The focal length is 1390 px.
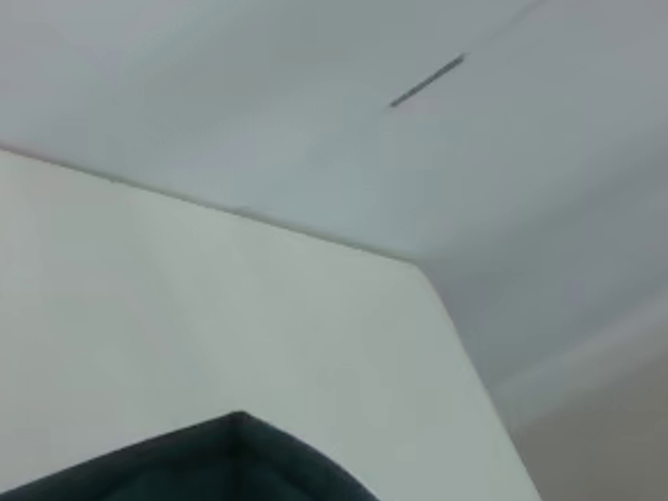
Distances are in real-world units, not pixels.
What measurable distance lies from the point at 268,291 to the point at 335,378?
0.060 m

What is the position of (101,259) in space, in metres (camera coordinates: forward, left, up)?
(0.594, 0.100, -0.004)

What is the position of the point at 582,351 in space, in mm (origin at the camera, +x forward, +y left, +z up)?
(1315, -231, -95)

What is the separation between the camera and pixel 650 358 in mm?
1423

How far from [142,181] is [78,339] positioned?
12.8cm

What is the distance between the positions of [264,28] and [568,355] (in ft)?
2.608

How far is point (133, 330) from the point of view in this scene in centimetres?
58.6

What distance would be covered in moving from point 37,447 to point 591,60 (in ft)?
1.267

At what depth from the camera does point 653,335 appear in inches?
53.48

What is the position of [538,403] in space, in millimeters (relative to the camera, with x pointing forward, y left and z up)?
(1430, -209, -157)

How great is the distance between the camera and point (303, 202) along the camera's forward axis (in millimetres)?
761

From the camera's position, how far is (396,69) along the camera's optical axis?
0.659m

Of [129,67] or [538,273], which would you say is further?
[538,273]

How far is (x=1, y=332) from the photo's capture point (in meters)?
0.505

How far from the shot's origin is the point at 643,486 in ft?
4.706

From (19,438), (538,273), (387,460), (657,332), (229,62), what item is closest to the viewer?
(19,438)

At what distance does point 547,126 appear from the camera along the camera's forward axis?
0.804m

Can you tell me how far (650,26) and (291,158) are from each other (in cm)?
19.6

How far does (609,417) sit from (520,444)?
0.098 meters

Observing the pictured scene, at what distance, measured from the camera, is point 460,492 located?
2.623ft

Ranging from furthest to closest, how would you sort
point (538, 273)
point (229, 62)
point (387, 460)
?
point (538, 273) → point (387, 460) → point (229, 62)

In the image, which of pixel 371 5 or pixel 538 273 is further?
pixel 538 273

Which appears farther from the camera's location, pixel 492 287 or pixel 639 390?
pixel 639 390
